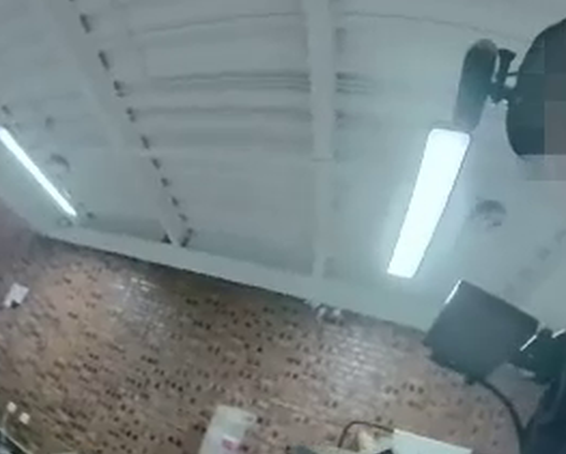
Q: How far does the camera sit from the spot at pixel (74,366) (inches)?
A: around 100.6 inches
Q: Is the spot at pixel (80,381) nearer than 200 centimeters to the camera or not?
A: nope
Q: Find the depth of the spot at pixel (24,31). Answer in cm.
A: around 184.1 centimeters
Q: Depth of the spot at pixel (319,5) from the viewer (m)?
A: around 1.363 meters
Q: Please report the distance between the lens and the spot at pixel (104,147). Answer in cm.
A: around 265.2 centimeters
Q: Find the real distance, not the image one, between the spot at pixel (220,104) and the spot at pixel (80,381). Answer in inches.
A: around 108.0 inches
